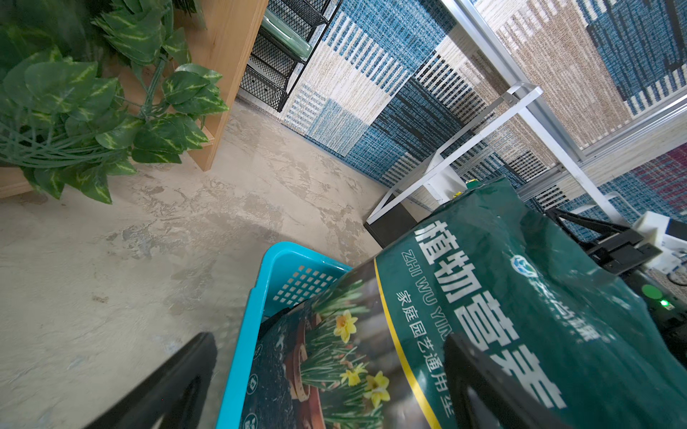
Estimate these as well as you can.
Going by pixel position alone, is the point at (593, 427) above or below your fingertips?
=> below
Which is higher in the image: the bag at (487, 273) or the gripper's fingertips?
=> the bag at (487, 273)
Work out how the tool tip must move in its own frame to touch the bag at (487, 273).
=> 4.7 in to the right, then 1.5 in down, then 3.3 in forward
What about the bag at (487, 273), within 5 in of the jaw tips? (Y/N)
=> N
